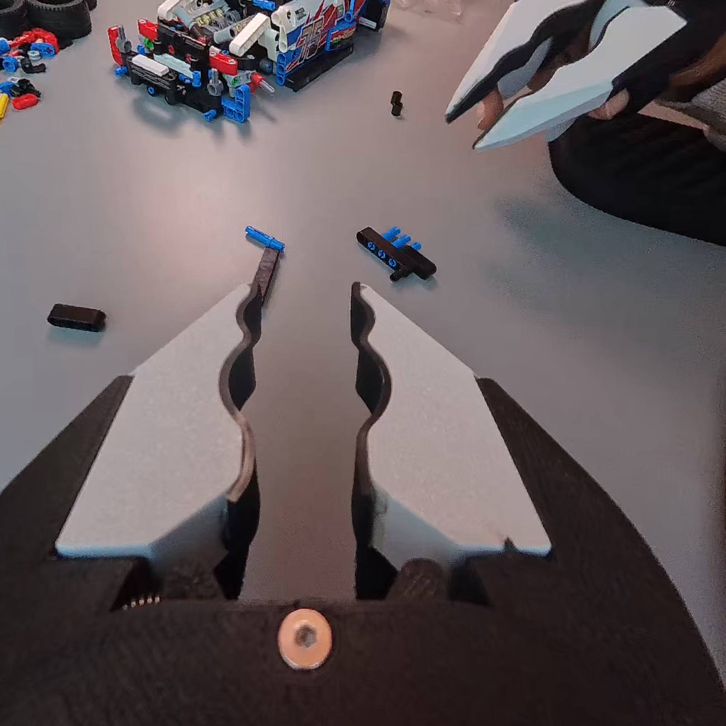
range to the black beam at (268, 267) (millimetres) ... 226
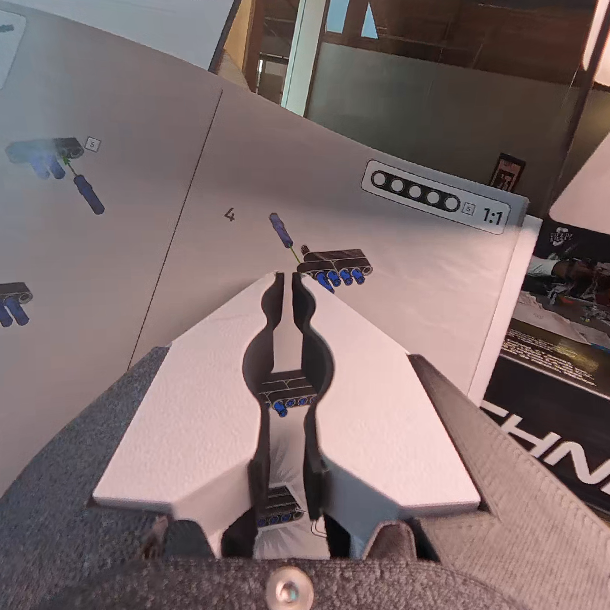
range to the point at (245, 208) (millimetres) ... 156
